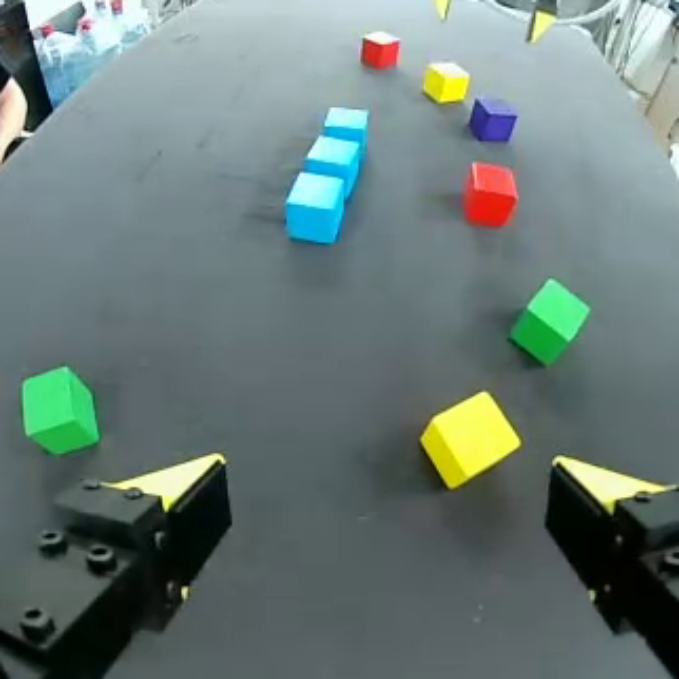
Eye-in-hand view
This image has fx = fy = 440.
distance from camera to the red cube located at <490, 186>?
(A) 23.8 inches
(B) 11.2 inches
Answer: (B) 11.2 inches
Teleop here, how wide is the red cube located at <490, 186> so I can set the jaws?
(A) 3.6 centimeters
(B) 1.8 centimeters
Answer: (A) 3.6 centimeters
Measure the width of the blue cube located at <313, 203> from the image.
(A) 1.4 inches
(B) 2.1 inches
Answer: (A) 1.4 inches
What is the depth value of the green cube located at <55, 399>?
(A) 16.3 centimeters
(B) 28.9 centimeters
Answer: (A) 16.3 centimeters
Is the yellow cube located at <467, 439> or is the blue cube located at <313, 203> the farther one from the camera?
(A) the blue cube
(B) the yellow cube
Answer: (A) the blue cube
